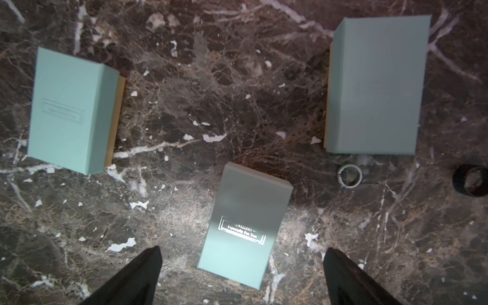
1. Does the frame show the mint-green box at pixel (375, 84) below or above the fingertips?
above
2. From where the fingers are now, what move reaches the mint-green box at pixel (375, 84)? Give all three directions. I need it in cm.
8.7 right / 7.7 up / 5.8 forward
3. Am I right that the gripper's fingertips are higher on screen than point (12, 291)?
yes
